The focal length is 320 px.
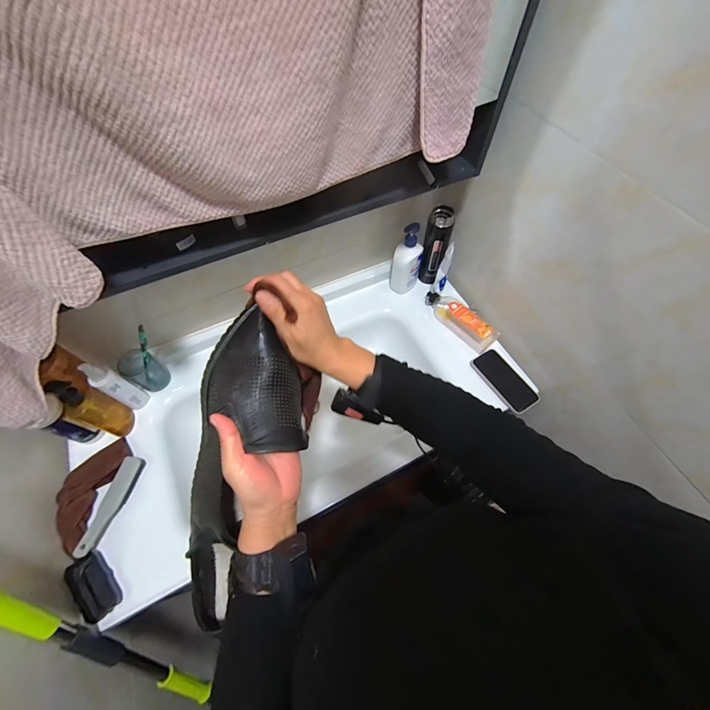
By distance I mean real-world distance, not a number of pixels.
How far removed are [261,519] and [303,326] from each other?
0.202 metres

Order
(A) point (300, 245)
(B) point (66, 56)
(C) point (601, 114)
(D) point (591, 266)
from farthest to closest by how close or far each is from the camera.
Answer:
(A) point (300, 245), (D) point (591, 266), (C) point (601, 114), (B) point (66, 56)

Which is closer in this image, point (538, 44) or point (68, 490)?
point (538, 44)

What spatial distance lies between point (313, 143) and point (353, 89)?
0.265ft

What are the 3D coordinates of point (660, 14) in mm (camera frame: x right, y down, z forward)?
(340, -379, 354)

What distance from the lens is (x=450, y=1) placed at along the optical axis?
34.0 centimetres

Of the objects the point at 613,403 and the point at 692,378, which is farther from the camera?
the point at 613,403

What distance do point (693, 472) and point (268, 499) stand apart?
0.681 metres

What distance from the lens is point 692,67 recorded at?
34.6 centimetres

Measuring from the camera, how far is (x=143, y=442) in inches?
27.61

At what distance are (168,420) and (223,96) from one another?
2.189 ft

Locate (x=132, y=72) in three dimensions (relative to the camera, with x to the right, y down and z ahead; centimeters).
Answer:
(-19.5, -24.7, 27.8)

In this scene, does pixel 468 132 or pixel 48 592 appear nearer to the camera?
pixel 468 132

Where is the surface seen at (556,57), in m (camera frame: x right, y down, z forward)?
(0.299, -0.441, 0.471)

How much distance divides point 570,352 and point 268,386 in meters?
0.640

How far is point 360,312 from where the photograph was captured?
888mm

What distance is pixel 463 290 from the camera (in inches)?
35.72

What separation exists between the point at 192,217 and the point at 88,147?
11.6 centimetres

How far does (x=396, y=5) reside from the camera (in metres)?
0.339

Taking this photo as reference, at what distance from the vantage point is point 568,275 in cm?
60.7

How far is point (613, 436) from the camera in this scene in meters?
0.633

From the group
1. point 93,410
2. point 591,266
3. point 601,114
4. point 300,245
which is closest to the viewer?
point 601,114

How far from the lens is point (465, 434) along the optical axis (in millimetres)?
393
